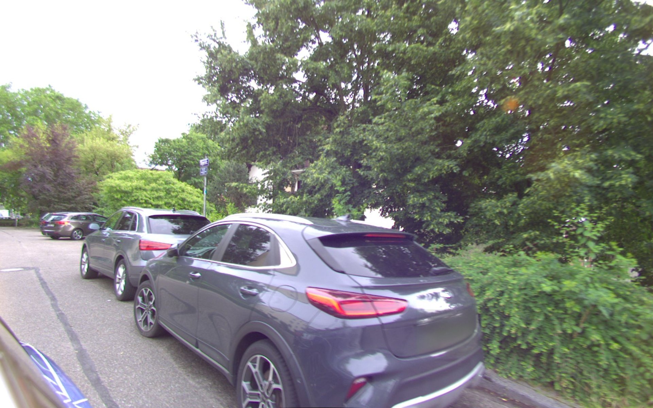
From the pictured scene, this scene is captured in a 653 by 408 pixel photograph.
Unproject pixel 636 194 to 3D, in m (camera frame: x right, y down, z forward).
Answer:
(3.70, -0.10, 3.99)

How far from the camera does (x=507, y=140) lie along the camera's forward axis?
5391 mm

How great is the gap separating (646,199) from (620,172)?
1.88ft

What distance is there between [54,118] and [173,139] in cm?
1780

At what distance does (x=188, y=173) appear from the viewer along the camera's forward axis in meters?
37.3

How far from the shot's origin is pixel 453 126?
22.2 ft

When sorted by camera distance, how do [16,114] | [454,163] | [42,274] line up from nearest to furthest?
[454,163] < [42,274] < [16,114]

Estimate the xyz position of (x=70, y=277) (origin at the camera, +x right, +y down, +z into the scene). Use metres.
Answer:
(-5.58, 1.62, 7.54)

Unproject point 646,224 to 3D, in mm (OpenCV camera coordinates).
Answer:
(6819, 446, 7118)

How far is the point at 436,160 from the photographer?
590 centimetres

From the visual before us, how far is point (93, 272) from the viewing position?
7430mm

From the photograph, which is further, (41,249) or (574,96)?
(41,249)

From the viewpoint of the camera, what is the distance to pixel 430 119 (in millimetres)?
5584

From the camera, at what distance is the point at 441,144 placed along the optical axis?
6.84 meters

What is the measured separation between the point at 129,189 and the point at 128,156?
62.2 ft

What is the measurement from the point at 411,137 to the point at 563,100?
2.82 meters

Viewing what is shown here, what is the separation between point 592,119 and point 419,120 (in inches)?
89.7

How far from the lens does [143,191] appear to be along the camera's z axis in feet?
66.1

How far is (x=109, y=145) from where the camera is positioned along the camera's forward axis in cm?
3597

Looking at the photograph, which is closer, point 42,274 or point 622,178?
point 622,178

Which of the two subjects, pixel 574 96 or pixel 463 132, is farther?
pixel 463 132

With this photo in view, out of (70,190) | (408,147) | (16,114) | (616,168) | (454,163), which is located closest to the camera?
(616,168)

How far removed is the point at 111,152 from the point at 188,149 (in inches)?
295
